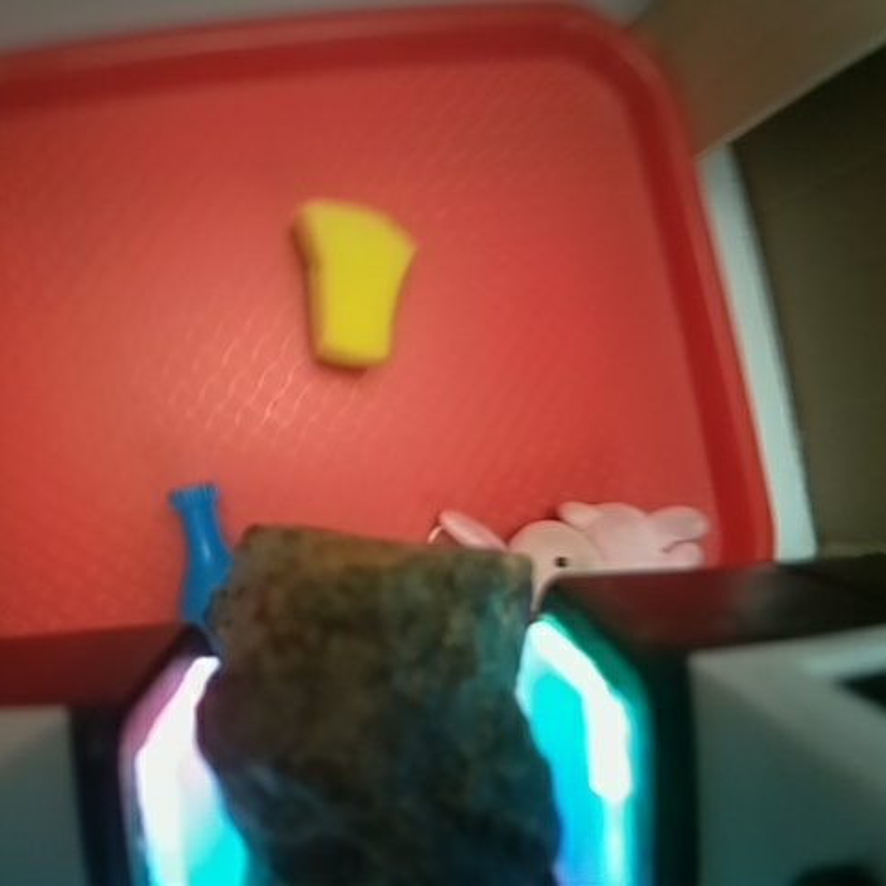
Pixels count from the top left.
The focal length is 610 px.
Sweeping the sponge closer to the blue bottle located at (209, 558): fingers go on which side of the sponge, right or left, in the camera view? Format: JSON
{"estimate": "right"}
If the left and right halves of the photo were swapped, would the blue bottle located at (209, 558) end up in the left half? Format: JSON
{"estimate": "no"}
